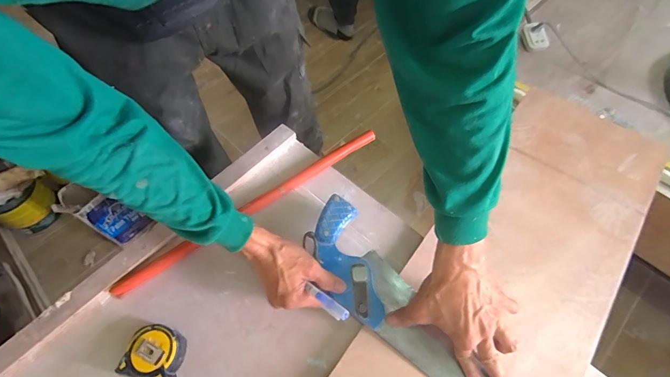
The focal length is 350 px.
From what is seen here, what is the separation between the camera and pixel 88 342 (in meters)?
0.468

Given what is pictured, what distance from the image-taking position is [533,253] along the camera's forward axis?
521 mm

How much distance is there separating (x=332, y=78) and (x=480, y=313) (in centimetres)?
129.3

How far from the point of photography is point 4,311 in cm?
93.0

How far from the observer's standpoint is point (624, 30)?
41.17 inches

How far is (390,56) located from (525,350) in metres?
0.398

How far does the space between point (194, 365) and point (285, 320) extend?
0.126m

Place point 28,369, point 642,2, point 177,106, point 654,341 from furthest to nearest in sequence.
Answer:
point 642,2 → point 654,341 → point 177,106 → point 28,369

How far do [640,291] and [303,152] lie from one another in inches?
43.34

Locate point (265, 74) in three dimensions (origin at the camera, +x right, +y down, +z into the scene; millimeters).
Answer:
(-135, -224, 683)

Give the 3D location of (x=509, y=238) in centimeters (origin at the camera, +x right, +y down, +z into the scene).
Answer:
(26.0, 7.3, 53.2)

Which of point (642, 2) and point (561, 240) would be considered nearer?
point (561, 240)

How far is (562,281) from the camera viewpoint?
0.497 metres

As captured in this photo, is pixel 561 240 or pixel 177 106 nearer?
pixel 561 240

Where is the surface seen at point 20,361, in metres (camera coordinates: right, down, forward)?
(-0.402, 0.220, 0.444)

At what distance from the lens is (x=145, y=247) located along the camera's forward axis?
0.516 metres

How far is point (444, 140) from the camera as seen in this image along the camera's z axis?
33.0cm

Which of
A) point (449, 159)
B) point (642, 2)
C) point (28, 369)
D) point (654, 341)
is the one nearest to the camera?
point (449, 159)

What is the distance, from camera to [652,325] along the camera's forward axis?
39.42 inches

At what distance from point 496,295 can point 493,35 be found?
11.01 inches

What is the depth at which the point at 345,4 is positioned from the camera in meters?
1.454

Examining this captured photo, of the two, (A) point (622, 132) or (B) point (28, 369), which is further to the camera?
(A) point (622, 132)

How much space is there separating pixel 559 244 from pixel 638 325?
2.477ft
